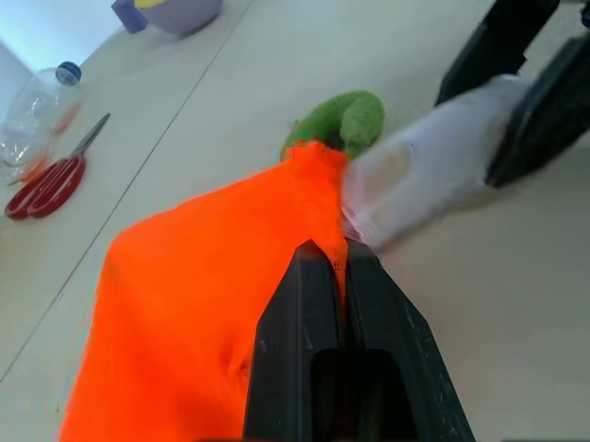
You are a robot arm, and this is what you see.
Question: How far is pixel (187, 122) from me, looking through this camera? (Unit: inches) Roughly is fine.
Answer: 14

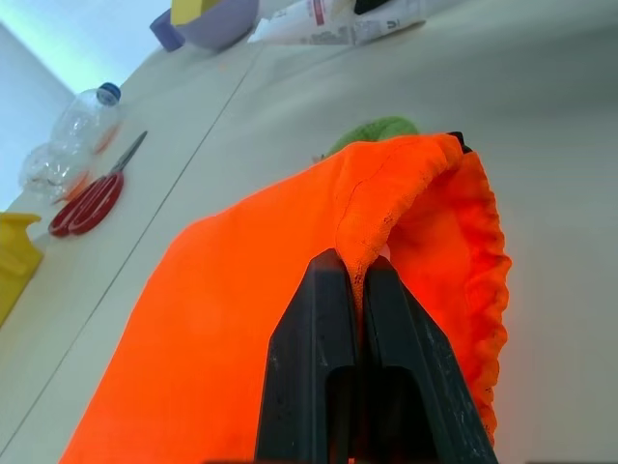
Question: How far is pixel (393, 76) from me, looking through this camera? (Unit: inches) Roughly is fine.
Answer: 11

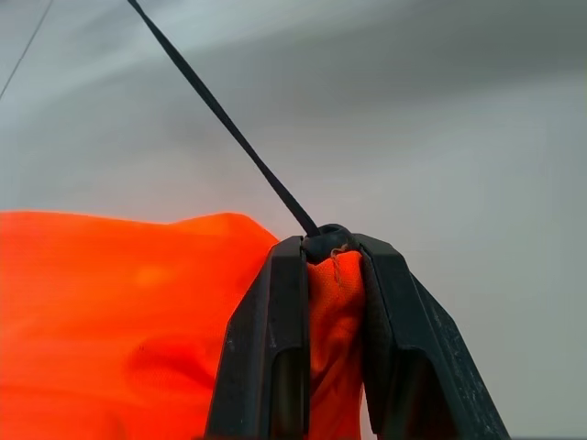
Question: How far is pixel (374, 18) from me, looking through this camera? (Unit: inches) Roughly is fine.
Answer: 8

